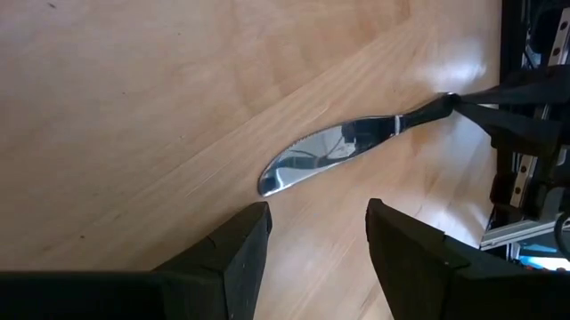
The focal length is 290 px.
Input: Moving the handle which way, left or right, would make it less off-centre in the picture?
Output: left
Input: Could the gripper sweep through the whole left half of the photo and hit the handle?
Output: no
